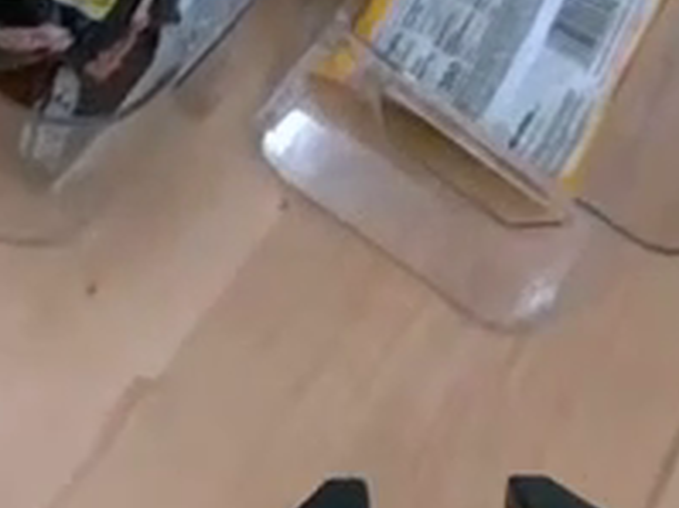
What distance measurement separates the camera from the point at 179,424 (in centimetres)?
38.8

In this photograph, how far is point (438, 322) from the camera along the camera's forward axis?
44.1cm

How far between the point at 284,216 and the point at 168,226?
47 millimetres

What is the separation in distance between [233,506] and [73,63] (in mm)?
158

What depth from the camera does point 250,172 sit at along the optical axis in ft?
1.443

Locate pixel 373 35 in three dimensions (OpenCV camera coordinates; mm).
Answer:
(14, -86, 447)

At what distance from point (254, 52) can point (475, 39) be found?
0.091m

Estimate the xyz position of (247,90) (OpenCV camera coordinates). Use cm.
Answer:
(-3.7, -6.6, 45.4)

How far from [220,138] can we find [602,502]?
0.209m

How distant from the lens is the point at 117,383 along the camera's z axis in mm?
386

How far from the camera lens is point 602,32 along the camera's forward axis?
452 millimetres

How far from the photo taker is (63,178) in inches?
16.03

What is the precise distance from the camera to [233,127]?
1.460 feet

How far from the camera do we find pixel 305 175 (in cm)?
44.6

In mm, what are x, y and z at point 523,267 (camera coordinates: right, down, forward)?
(77, 6, 465)

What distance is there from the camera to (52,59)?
337mm

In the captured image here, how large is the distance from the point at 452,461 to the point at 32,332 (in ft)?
0.531
